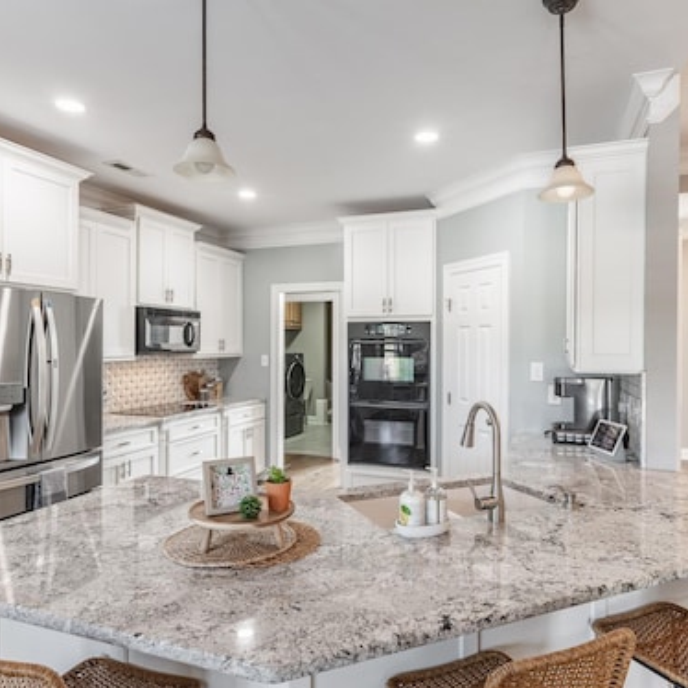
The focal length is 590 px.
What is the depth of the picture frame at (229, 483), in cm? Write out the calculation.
Edges: (229, 458), (229, 514)
Actual span ≈ 15.2 cm
Apparent span = 514 − 458 = 56 px
Distance from the camera = focal length × actual span / apparent span = 590 × 15.2 / 56 = 160.1 cm
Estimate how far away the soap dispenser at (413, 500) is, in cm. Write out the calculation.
Edges: (413, 473), (412, 527)
Actual span ≈ 15.5 cm
Apparent span = √((413 − 412)² + (527 − 473)²) = 54 px
Distance from the camera = focal length × actual span / apparent span = 590 × 15.5 / 54 = 169.4 cm
